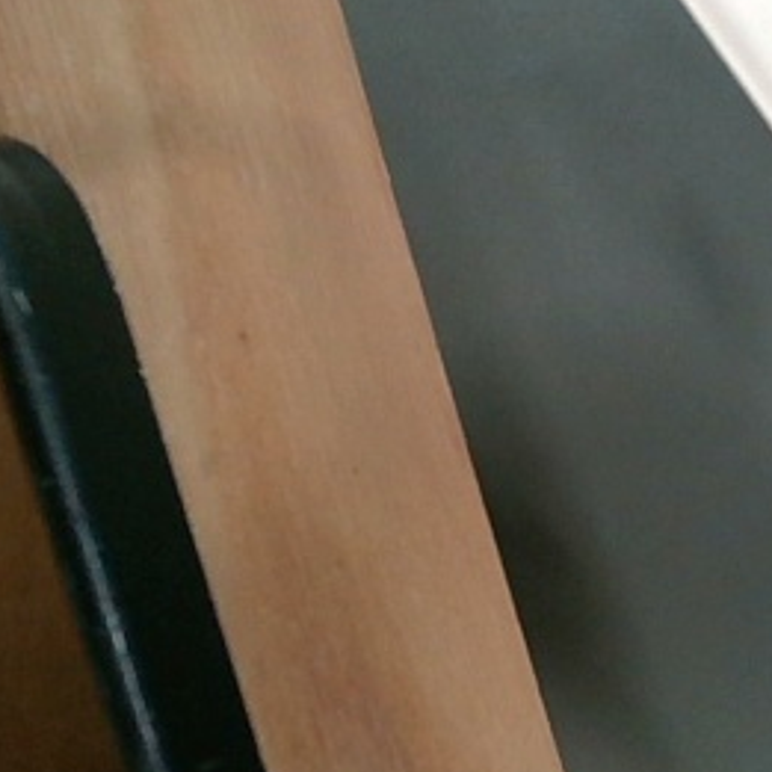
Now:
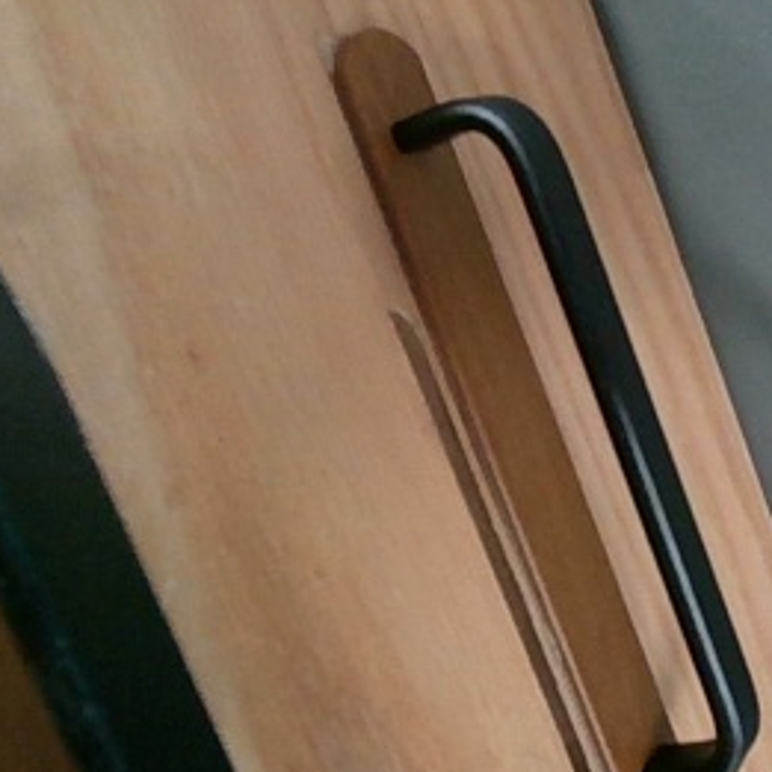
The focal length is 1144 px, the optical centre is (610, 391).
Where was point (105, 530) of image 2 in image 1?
on the gripper
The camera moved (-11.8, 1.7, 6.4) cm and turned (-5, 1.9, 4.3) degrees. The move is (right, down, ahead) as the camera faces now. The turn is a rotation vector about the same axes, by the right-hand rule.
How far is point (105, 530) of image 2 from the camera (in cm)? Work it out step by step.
Same point in image 1: it moves with the camera, so can't triangulate
Estimated depth: about 11.0 cm
